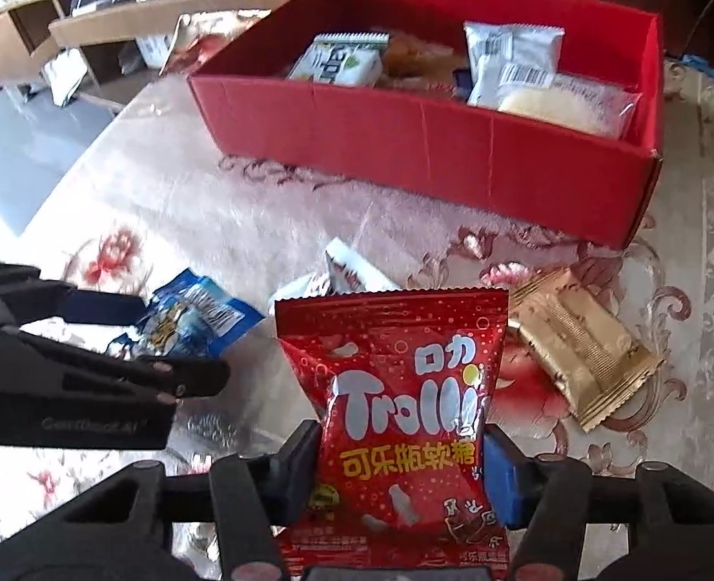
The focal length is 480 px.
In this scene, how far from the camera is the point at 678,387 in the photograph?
186 millimetres

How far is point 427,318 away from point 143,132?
0.352 meters

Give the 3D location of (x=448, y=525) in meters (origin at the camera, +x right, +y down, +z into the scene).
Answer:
(0.024, 0.064, 0.119)

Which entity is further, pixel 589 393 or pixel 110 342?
pixel 110 342

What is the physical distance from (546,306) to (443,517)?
0.127 m

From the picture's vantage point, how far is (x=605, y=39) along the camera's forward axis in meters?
0.293

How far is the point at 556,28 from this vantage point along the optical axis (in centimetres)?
30.7

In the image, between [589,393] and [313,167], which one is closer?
[589,393]

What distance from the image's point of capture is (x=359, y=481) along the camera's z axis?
0.124 meters

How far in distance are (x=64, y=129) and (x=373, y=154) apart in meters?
1.321

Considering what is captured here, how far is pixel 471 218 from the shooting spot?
0.264 m

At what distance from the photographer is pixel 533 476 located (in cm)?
9.0

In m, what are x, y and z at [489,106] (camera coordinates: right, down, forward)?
(0.075, -0.108, 0.258)

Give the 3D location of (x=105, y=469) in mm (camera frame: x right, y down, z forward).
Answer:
(-135, 91, 218)

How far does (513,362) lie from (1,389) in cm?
20.2

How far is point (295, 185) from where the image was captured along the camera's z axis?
0.994 feet

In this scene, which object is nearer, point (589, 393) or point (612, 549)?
point (612, 549)

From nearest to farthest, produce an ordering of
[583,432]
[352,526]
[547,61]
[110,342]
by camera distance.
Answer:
[352,526]
[583,432]
[110,342]
[547,61]

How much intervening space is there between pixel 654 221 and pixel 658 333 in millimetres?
75

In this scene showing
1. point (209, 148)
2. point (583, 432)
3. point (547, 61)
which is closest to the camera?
point (583, 432)

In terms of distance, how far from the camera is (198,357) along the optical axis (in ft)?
0.658

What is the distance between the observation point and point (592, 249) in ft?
0.777
